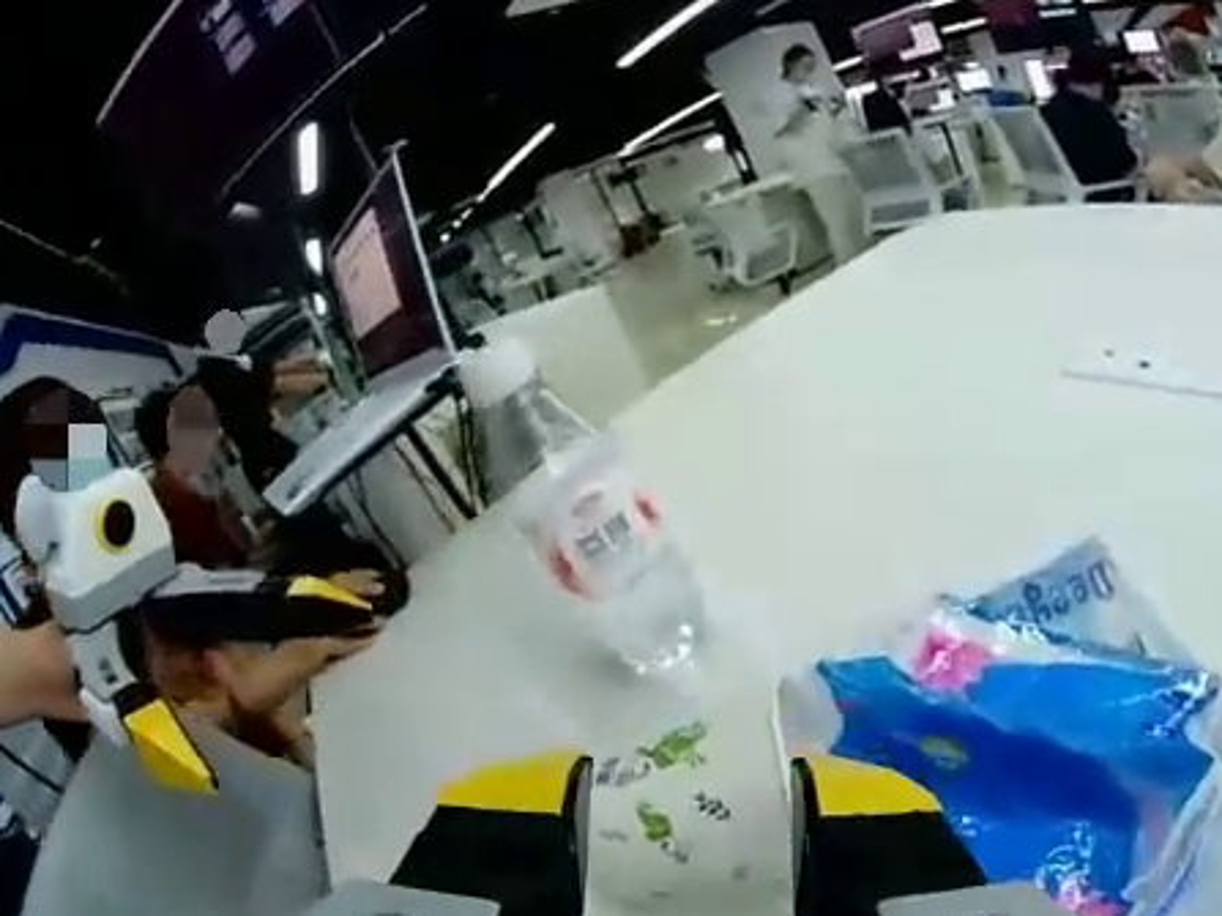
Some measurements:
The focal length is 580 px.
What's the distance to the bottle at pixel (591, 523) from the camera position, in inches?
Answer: 9.5 in
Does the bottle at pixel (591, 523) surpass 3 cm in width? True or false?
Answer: true
